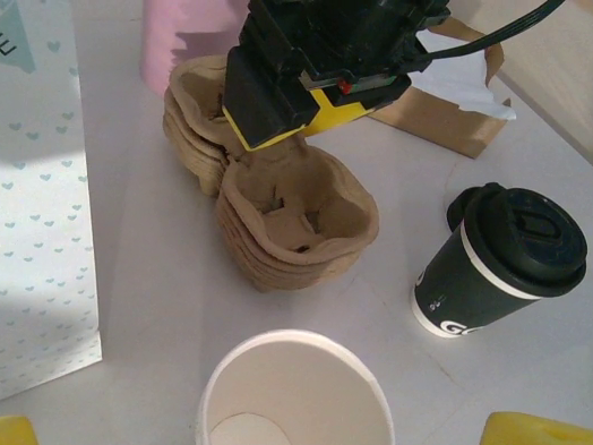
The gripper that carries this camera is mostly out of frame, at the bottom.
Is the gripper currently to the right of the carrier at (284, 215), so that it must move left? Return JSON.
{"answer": false}
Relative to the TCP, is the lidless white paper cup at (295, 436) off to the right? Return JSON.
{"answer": true}
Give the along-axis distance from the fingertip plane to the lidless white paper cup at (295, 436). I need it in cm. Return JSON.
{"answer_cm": 13.9}
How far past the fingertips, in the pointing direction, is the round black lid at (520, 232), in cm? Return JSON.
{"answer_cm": 21.0}
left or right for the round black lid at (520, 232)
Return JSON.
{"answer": "right"}
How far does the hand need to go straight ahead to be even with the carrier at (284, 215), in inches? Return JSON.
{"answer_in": 11.4}
